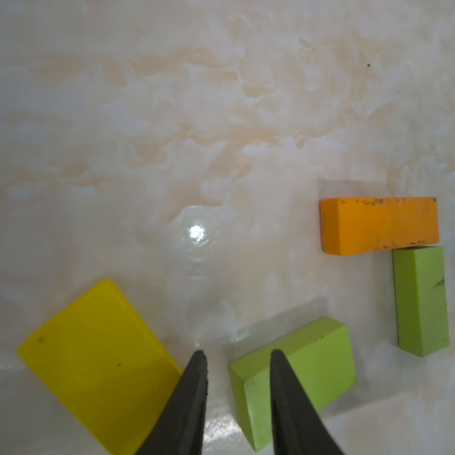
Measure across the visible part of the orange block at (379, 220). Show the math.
True size ≈ 2.7 cm
Opposite edges: (378, 198), (381, 249)
Size in the image = sqrt((381 - 378)^2 + (249 - 198)^2) = 51 px
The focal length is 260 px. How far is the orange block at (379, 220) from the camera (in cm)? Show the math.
Depth = focal length * true size / size in the image = 260 * 2.7 / 51 = 13.8 cm
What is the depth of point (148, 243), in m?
0.104
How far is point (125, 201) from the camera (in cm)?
10.1
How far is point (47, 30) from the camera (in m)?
0.093
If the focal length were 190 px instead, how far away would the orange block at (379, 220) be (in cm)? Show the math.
Depth = focal length * true size / size in the image = 190 * 2.7 / 51 = 10.1 cm
